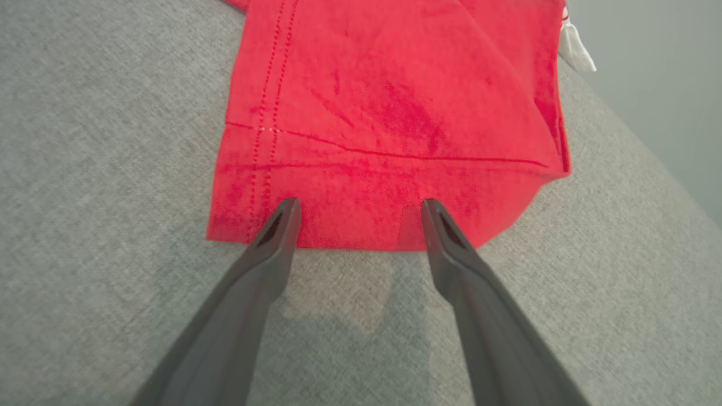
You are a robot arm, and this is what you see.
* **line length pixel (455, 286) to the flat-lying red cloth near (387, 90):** 7.6 cm
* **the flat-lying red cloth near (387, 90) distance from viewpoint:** 11.6 cm
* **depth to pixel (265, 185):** 9.9 cm
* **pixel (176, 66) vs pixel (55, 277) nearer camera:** pixel (55, 277)
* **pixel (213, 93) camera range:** 10.5 cm
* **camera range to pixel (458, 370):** 10.2 cm
